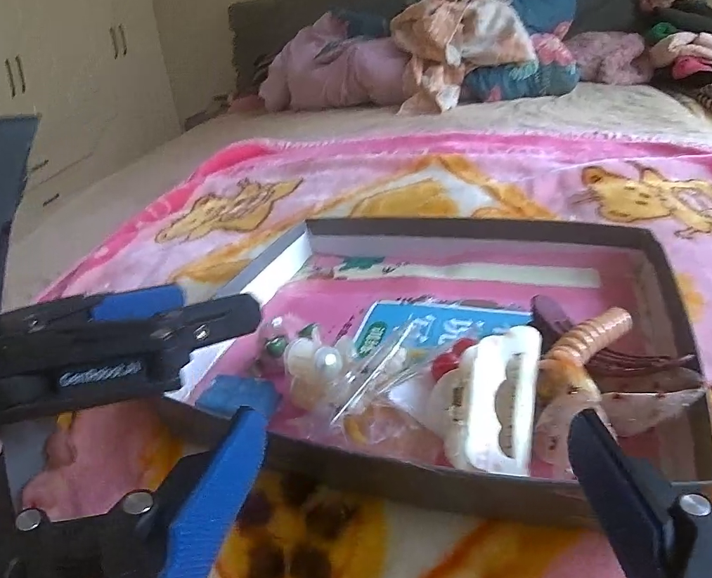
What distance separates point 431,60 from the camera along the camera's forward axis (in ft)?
3.522

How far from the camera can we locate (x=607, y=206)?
1.296 ft

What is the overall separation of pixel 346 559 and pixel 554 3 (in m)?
1.456

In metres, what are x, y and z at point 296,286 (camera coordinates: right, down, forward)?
(-0.051, -0.002, 0.370)

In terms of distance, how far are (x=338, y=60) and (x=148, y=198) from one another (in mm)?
778

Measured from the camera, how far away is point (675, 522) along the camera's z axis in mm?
58

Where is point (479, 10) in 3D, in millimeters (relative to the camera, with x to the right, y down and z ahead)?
(314, -779, 984)

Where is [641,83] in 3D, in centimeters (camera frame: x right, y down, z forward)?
(102.2, -78.4, 120.6)

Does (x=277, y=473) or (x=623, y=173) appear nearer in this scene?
(x=277, y=473)

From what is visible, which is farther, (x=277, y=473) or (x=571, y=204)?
(x=571, y=204)

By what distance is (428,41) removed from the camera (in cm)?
104.0

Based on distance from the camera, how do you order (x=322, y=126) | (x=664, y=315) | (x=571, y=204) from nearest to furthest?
(x=664, y=315)
(x=571, y=204)
(x=322, y=126)

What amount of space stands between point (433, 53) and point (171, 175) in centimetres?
77.1

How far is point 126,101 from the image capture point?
232.4cm

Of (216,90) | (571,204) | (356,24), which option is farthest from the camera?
(216,90)

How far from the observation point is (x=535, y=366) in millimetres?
179

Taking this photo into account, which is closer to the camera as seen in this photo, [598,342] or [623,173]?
[598,342]

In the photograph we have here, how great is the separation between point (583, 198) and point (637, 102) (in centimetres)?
81.0

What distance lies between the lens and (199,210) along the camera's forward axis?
0.628m

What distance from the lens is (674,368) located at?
6.22 inches

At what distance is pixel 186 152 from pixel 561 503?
1.396 m

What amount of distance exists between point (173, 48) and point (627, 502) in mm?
3223

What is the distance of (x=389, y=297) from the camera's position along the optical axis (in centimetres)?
32.4
